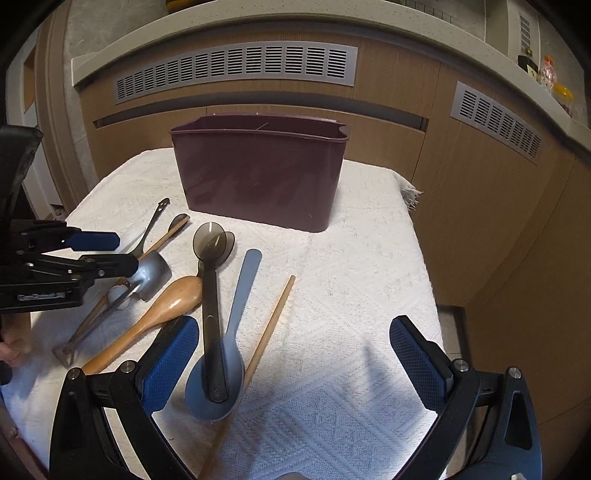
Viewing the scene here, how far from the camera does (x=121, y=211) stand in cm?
25.9

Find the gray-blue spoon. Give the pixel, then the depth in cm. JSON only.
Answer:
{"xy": [229, 354], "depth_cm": 14.0}

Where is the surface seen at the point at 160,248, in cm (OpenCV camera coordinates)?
(-14.3, -0.3, 21.3)

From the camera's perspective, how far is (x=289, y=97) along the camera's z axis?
352 mm

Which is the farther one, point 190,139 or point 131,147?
point 131,147

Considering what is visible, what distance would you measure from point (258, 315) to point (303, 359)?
0.048m

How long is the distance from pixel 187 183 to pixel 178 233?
58mm

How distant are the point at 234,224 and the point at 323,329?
0.149 m

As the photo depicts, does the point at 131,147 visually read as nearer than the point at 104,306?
No

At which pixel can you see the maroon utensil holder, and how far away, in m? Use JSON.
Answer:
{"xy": [258, 177], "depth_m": 0.208}

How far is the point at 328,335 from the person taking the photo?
0.160m

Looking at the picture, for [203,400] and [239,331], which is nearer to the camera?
[203,400]

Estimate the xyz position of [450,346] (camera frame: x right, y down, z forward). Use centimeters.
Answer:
(56.4, 34.4, 62.6)

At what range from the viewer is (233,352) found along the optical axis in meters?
0.142

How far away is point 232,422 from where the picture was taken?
109 mm

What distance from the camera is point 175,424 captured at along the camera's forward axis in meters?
0.101

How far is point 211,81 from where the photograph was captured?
1.097ft

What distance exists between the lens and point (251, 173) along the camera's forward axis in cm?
20.7

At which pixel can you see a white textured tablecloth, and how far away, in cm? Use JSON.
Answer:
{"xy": [351, 295], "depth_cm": 18.7}

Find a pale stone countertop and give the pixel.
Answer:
(256, 9)

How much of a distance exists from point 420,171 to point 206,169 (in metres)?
0.396
